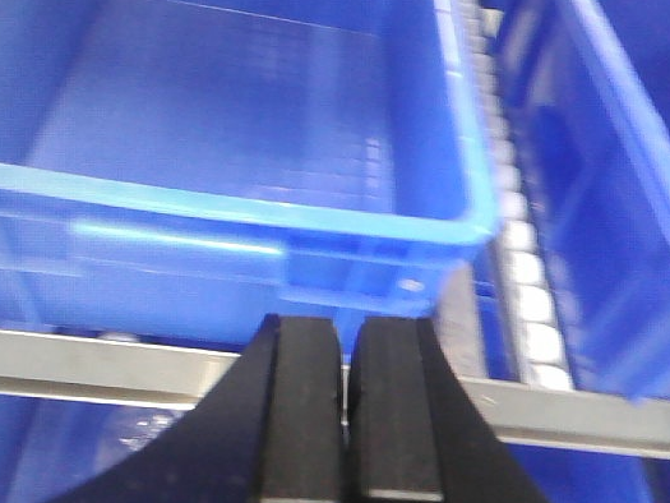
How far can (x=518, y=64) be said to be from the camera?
0.603 meters

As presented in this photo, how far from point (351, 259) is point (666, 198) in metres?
0.185

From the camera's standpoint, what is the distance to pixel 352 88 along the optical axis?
0.608m

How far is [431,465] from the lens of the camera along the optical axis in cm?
8.4

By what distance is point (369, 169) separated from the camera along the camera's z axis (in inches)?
21.35

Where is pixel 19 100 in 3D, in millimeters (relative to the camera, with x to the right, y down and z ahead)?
(-224, -108, 441)

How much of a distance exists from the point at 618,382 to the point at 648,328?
0.210 feet

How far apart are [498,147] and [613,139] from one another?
16.2cm

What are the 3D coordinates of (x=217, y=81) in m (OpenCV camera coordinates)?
(-0.110, -0.160, 0.581)

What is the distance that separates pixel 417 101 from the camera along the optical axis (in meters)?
0.492

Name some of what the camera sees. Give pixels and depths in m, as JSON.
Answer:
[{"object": "open blue crate", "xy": [215, 135], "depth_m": 0.535}, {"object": "shelf", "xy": [609, 420], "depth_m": 0.454}, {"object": "roller track", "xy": [526, 264], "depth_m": 0.541}]

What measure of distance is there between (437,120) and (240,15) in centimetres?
32.7

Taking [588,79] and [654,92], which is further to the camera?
[654,92]

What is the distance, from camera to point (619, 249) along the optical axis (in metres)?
0.420

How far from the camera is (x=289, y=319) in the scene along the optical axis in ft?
0.404

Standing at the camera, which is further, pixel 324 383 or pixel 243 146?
pixel 243 146

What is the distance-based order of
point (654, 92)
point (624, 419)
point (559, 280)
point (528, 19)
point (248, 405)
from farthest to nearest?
1. point (654, 92)
2. point (528, 19)
3. point (559, 280)
4. point (624, 419)
5. point (248, 405)

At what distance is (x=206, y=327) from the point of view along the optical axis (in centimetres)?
39.3
